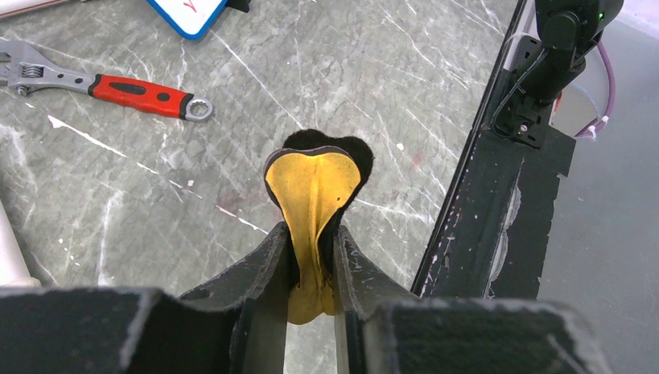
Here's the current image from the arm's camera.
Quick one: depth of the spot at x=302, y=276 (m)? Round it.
Its depth is about 0.12 m.
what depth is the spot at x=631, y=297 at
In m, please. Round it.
The depth is 0.38 m.
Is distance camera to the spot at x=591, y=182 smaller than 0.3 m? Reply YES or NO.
NO
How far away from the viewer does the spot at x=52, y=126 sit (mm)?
Its depth is about 371 mm.
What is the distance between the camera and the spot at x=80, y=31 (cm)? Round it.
About 43 cm from the camera.
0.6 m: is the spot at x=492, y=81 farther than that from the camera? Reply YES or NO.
NO
